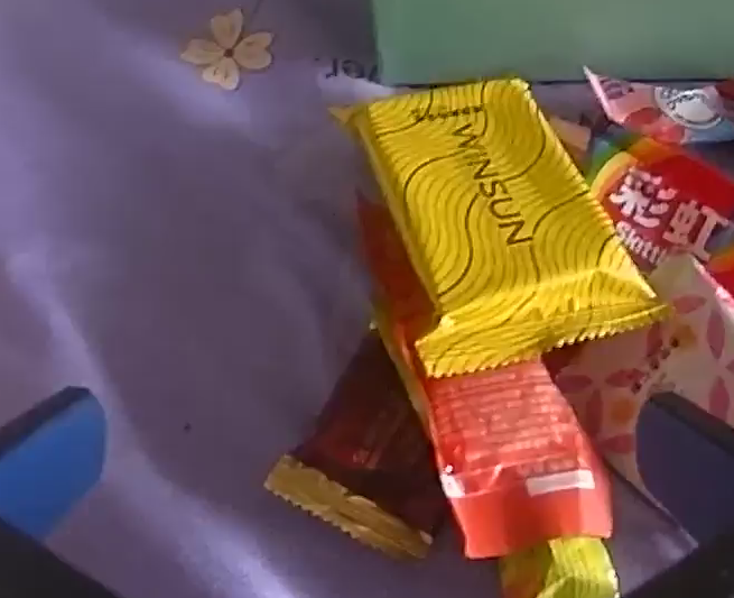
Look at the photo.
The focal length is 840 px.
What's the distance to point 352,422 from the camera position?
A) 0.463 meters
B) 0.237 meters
B
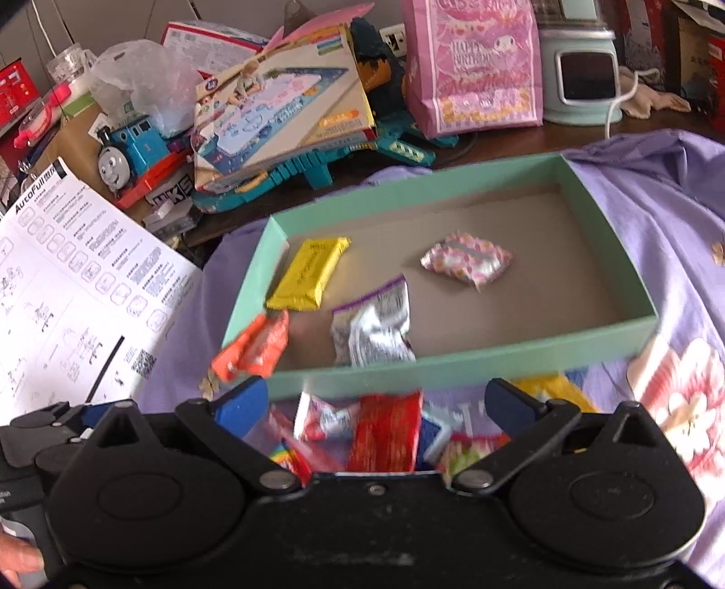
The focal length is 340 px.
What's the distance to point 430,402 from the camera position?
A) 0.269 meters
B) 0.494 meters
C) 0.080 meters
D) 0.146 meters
A
